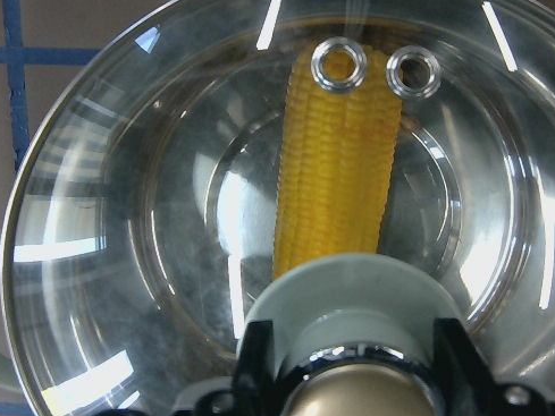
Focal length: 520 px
Query: Out of the lid near (494,159) and the corn near (339,136), which is closer to the end effector?
Result: The corn
